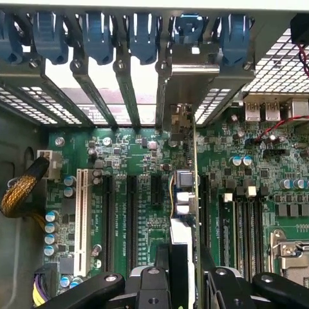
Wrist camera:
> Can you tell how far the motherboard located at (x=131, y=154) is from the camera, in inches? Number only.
9.0
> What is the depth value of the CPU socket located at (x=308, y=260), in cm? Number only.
21.1
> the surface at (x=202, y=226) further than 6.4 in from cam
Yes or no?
Yes.
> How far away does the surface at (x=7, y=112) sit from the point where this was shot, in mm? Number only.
176
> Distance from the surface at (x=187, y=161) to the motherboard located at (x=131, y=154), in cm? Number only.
5.1
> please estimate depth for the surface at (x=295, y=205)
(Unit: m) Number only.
0.219
